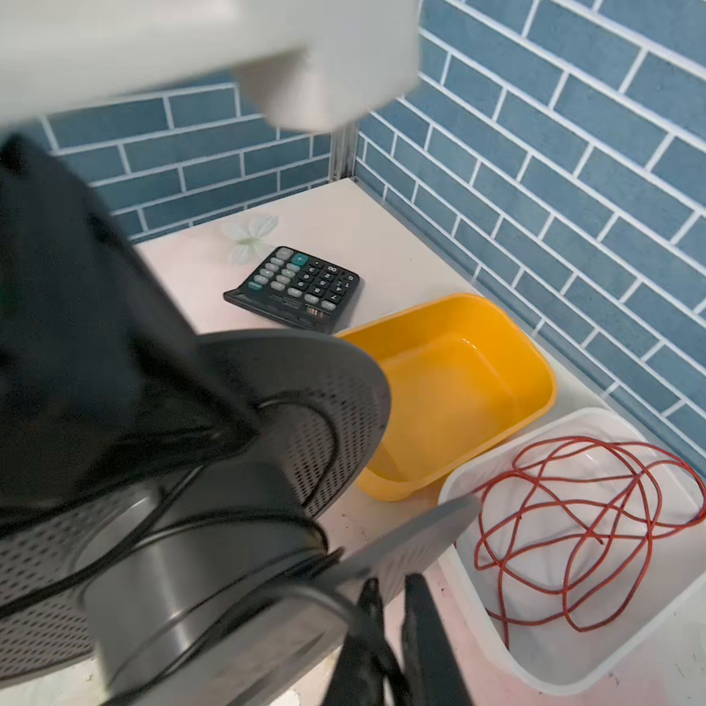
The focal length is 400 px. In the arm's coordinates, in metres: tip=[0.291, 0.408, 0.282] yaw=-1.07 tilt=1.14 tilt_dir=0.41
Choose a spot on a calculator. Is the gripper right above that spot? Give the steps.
Calculator: pixel (299, 290)
Going straight down, the gripper lands at: (315, 670)
Error right in the image ≈ -0.056 m
Error up in the image ≈ 0.347 m
Image right, in the arm's axes = (cos(yaw), sin(yaw)) = (cos(-1.07), sin(-1.07)) = (0.480, -0.877)
Image up, in the arm's axes = (-sin(yaw), cos(yaw)) = (0.877, 0.480)
Move = error right × image right + error up × image up = -0.056 × (0.480, -0.877) + 0.347 × (0.877, 0.480) = (0.277, 0.216) m
Target = tip + move = (0.291, 0.408) + (0.277, 0.216) = (0.568, 0.624) m
Length of the move = √(0.277² + 0.216²) = 0.351 m
Lined up (within 0.02 m)? 0.351 ≥ 0.02, so no
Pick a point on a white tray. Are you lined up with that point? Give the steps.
White tray: pixel (558, 658)
Going straight down, the gripper lands at: (315, 670)
Error right in the image ≈ 0.197 m
Error up in the image ≈ 0.007 m
Image right, in the arm's axes = (cos(yaw), sin(yaw)) = (cos(-1.07), sin(-1.07)) = (0.480, -0.877)
Image up, in the arm's axes = (-sin(yaw), cos(yaw)) = (0.877, 0.480)
Move = error right × image right + error up × image up = 0.197 × (0.480, -0.877) + 0.007 × (0.877, 0.480) = (0.101, -0.169) m
Target = tip + move = (0.291, 0.408) + (0.101, -0.169) = (0.392, 0.239) m
Length of the move = √(0.101² + (-0.169)²) = 0.197 m
Lined up (within 0.02 m)? 0.197 ≥ 0.02, so no
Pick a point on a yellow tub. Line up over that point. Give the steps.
Yellow tub: pixel (472, 380)
Going straight down, the gripper lands at: (315, 670)
Error right in the image ≈ 0.158 m
Error up in the image ≈ 0.267 m
Image right, in the arm's axes = (cos(yaw), sin(yaw)) = (cos(-1.07), sin(-1.07)) = (0.480, -0.877)
Image up, in the arm's axes = (-sin(yaw), cos(yaw)) = (0.877, 0.480)
Move = error right × image right + error up × image up = 0.158 × (0.480, -0.877) + 0.267 × (0.877, 0.480) = (0.310, -0.010) m
Target = tip + move = (0.291, 0.408) + (0.310, -0.010) = (0.601, 0.398) m
Length of the move = √(0.310² + (-0.010)²) = 0.310 m
Lined up before the move (within 0.02 m)? 0.310 ≥ 0.02, so no
